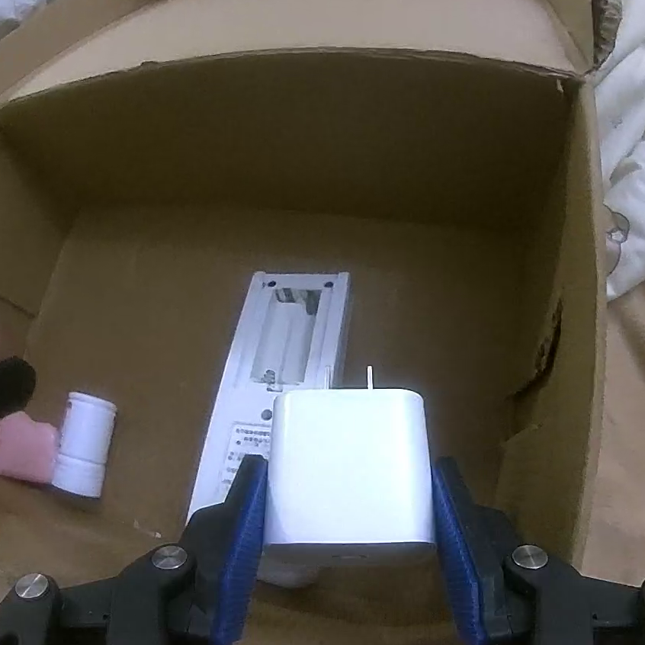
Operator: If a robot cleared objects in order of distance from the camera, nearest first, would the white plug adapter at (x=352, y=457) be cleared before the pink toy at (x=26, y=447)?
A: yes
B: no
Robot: A: yes
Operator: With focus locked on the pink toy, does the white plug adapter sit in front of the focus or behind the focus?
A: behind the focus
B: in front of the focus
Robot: B: in front of the focus
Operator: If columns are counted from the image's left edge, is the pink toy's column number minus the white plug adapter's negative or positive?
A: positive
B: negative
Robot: B: negative
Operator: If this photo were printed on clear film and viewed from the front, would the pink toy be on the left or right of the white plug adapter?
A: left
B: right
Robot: A: left
